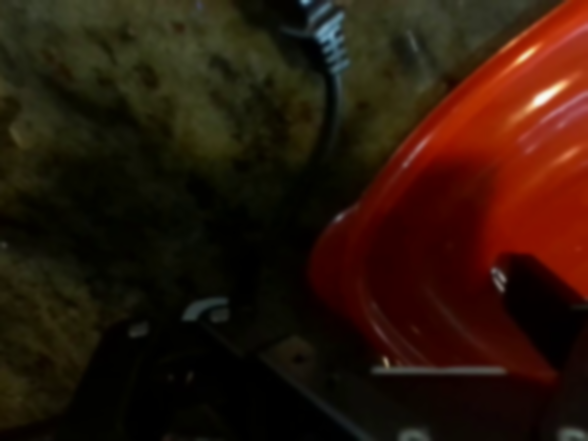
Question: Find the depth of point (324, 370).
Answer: Point (324, 370) sits about 87 millimetres away.

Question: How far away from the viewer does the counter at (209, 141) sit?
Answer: Looks like 145 millimetres.

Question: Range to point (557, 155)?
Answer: The camera is 148 millimetres from point (557, 155).

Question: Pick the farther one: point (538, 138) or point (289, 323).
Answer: Point (289, 323), I'd say.

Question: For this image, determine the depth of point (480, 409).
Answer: I'd say 85 millimetres.

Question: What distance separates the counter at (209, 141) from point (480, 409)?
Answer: I'd say 106 millimetres.

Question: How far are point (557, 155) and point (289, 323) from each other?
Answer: Roughly 112 millimetres in a straight line.

